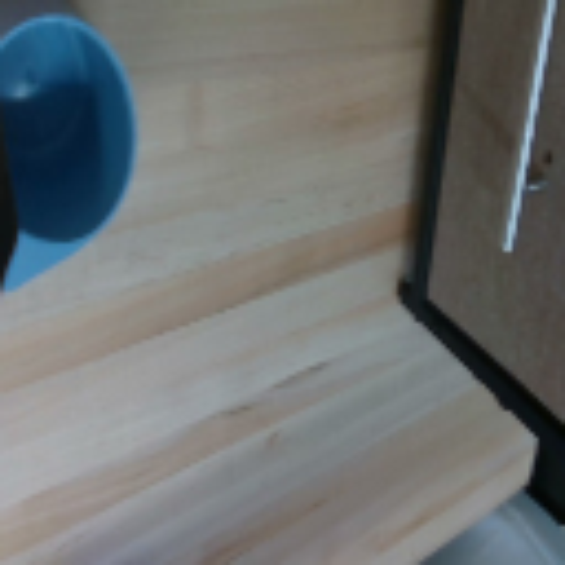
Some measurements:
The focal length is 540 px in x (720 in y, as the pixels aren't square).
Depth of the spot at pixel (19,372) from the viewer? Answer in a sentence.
In this image, the depth of the spot at pixel (19,372) is roughly 0.39 m.
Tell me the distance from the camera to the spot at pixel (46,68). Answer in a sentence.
Along the camera's viewing axis, the spot at pixel (46,68) is 0.33 m out.
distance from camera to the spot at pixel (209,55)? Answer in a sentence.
Seen from the camera, the spot at pixel (209,55) lies at a depth of 0.39 m.
